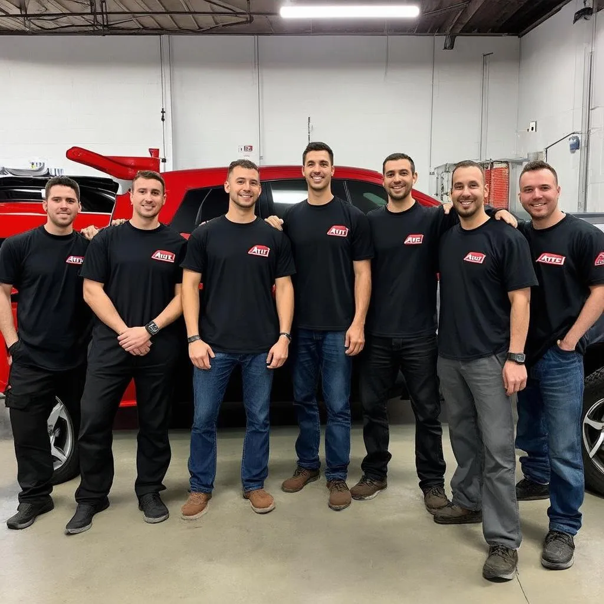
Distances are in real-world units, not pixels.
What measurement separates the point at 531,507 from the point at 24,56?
905 centimetres

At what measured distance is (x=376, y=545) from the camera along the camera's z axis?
222cm

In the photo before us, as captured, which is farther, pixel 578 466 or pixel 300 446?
pixel 300 446

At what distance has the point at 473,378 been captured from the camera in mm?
2037

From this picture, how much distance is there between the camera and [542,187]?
1.97 meters

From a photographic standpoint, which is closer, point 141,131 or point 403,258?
point 403,258

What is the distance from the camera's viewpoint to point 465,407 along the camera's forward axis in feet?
7.13

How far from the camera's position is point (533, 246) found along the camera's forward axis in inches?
80.3

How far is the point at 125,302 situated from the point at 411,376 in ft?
4.58

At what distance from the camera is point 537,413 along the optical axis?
7.98ft

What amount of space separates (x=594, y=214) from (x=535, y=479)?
58.3 inches

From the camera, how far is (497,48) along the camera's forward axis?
8188 mm

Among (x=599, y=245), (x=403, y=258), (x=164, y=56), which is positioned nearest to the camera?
(x=599, y=245)

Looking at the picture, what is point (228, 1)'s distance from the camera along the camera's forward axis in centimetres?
720

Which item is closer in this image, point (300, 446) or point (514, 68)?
point (300, 446)

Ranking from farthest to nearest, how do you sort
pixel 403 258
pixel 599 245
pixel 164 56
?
pixel 164 56
pixel 403 258
pixel 599 245

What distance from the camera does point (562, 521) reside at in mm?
2080

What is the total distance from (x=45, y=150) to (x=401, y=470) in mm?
7659

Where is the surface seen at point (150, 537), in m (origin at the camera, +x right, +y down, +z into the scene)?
(-0.69, 1.07, 2.30)

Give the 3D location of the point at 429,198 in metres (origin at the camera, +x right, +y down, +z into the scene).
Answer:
(0.83, -0.67, 3.29)

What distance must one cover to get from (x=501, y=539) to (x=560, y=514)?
0.28 m

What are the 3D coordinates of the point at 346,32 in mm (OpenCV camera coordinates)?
(705, -4264, 8008)

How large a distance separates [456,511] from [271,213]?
6.44 ft
